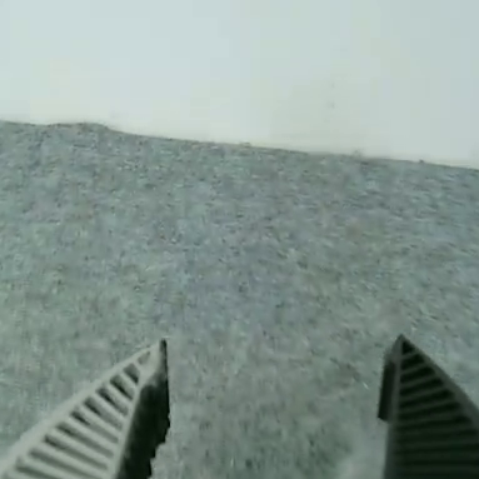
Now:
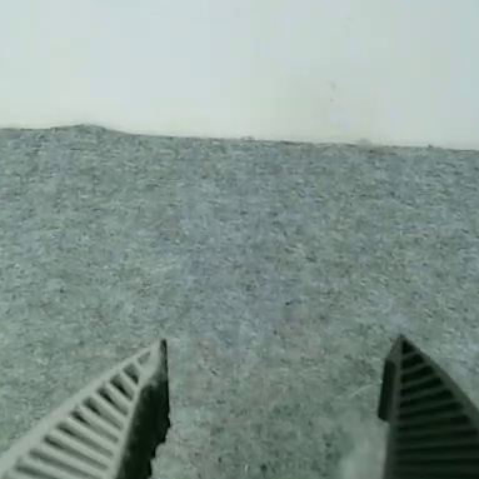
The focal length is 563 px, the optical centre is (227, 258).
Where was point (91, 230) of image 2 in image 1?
[90, 226]
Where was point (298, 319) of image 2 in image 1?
[287, 321]
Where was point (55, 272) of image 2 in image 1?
[54, 264]
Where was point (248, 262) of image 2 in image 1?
[241, 263]
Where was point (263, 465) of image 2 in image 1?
[248, 461]
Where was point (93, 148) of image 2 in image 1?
[94, 145]
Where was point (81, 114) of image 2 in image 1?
[84, 111]
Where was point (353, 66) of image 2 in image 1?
[351, 80]
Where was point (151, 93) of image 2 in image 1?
[154, 94]
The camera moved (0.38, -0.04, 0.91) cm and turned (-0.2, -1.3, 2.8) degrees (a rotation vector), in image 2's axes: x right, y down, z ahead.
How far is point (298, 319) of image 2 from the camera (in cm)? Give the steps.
Match in image 1: (287, 321)
Lens distortion: small
Without the rotation = (287, 321) rotated by (0.2, 1.3, -2.8) degrees = (303, 316)
Disparity in x = 303 − 298 = 5 px, too small to triangulate
Depth by eye ≈ 28.1 cm
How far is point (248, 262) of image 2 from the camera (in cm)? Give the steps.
Match in image 1: (241, 263)
Lens distortion: small
Without the rotation = (241, 263) rotated by (0.2, 1.3, -2.8) degrees = (254, 260)
Disparity in x = 254 − 248 = 6 px, too small to triangulate
Depth by eye ≈ 30.5 cm
